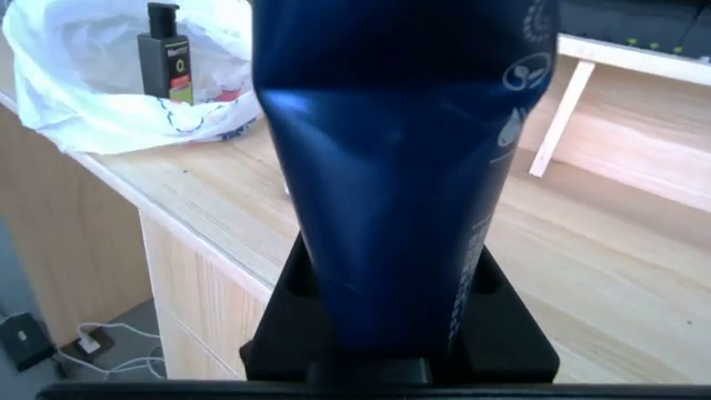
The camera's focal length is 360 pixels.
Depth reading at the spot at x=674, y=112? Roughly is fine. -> Depth: 45cm.
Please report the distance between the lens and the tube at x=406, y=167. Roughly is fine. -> Depth: 5cm.
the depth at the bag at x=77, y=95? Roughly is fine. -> Estimated at 40cm.
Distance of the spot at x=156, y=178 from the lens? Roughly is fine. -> 36cm from the camera.
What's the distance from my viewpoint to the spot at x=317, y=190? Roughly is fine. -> I'd estimate 5cm.
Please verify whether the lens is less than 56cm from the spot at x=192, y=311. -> yep
